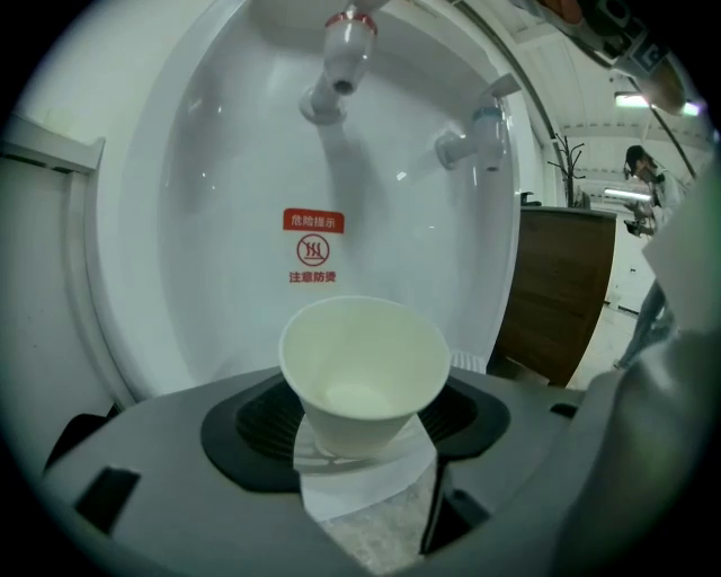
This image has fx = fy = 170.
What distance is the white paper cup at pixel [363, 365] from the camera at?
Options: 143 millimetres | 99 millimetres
99 millimetres
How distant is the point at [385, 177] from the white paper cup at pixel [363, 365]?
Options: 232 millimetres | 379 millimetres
379 millimetres
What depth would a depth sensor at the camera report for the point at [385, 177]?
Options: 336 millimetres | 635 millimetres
336 millimetres
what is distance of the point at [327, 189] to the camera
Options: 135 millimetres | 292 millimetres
292 millimetres
